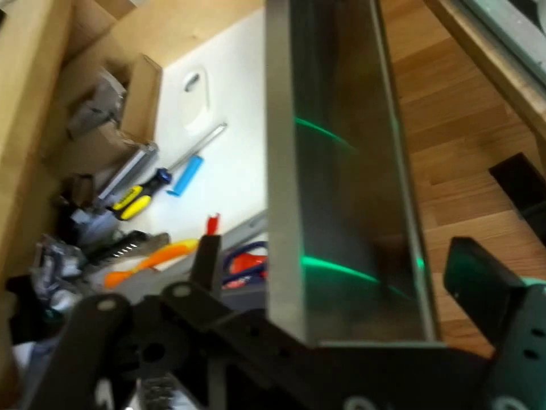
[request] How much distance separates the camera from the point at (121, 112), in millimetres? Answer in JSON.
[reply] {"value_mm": 567}
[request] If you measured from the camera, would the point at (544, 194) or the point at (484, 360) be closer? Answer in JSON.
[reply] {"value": "point at (484, 360)"}
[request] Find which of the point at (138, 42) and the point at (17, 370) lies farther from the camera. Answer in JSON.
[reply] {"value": "point at (138, 42)"}
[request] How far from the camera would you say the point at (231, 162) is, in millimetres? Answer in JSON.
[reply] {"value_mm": 505}
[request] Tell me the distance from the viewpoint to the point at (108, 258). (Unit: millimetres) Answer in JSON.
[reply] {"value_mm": 497}
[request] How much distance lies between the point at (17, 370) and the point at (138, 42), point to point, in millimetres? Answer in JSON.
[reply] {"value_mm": 463}
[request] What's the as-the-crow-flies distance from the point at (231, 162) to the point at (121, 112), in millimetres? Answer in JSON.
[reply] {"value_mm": 185}
